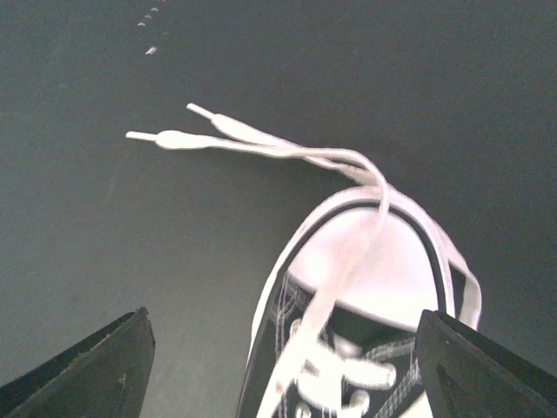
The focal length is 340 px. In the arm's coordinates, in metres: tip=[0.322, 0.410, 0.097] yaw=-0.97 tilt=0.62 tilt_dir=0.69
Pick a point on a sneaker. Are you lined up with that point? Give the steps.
Sneaker: at (365, 252)
Where the gripper would land if lowered straight down: (292, 306)
Gap right in the image ≈ 0.032 m
Gap up in the image ≈ 0.023 m
Image right, in the arm's axes = (cos(yaw), sin(yaw)) = (cos(-0.97), sin(-0.97)) = (0.565, -0.825)
Image up, in the arm's axes = (-sin(yaw), cos(yaw)) = (0.825, 0.565)
Move = gap right × image right + gap up × image up = 0.032 × (0.565, -0.825) + 0.023 × (0.825, 0.565) = (0.037, -0.013) m
New position = tip + move = (0.322, 0.410) + (0.037, -0.013) = (0.359, 0.397) m
Length of the move = √(0.037² + (-0.013)²) = 0.039 m
Lined up (within 0.02 m)? 0.039 ≥ 0.02, so no
